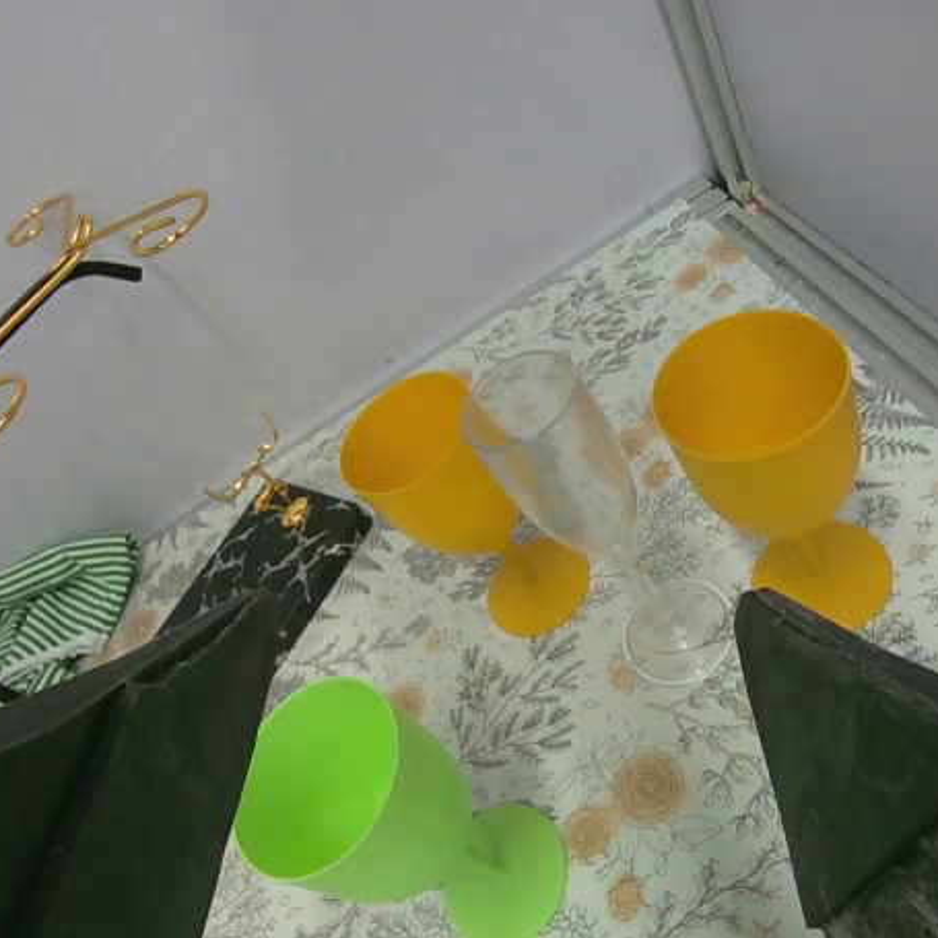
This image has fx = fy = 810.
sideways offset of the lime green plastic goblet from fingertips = left: 7.8 cm
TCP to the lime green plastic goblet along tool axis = 5.4 cm
